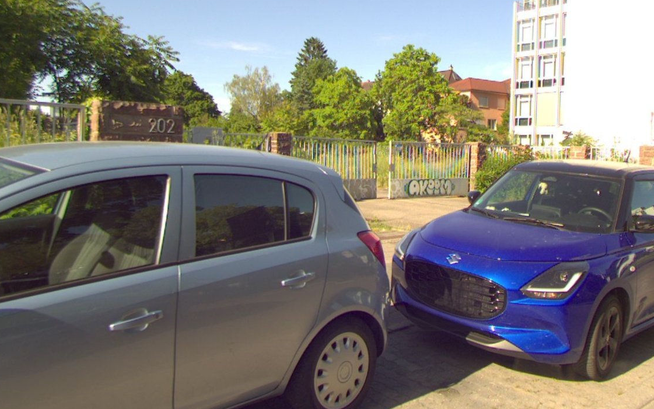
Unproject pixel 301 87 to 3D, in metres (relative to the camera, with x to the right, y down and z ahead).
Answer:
(-3.30, -15.01, 76.35)

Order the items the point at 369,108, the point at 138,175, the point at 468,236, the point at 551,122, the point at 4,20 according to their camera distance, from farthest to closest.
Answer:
1. the point at 369,108
2. the point at 551,122
3. the point at 4,20
4. the point at 468,236
5. the point at 138,175

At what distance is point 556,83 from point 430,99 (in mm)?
12645

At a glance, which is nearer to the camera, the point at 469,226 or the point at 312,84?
the point at 469,226

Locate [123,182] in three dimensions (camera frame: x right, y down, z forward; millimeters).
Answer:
(-867, -91, 2495)

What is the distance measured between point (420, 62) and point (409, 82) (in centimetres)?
248

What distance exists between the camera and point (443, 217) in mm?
4926

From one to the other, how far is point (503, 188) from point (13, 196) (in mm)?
4120

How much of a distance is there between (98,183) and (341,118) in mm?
70217

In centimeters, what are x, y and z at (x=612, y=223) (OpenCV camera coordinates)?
(225, 14, 452)

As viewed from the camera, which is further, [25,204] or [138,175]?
[138,175]

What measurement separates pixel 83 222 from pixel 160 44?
13807 millimetres

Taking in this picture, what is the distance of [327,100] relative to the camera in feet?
240

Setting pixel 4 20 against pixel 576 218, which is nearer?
pixel 576 218

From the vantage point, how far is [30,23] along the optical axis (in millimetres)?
13059

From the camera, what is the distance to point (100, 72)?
47.8ft

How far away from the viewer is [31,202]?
2258mm

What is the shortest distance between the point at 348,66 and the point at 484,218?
240 feet

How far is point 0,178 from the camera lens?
234 centimetres

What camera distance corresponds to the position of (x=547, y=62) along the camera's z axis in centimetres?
5506

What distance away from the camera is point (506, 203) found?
207 inches

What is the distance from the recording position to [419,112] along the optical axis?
63.6 m

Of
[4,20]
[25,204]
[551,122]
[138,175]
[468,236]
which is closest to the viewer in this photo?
[25,204]
